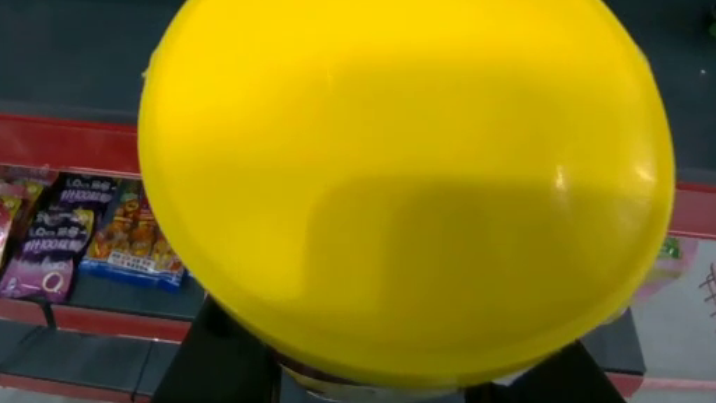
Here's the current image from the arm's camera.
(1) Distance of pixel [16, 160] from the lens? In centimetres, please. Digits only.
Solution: 33.5
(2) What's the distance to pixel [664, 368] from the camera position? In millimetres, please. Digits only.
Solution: 1179
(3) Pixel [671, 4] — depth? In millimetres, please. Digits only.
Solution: 453
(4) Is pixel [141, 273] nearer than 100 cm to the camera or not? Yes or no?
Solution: Yes.
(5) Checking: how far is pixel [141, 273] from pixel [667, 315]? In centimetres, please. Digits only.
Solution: 126.2
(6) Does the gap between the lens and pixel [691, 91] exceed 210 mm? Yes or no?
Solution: Yes.
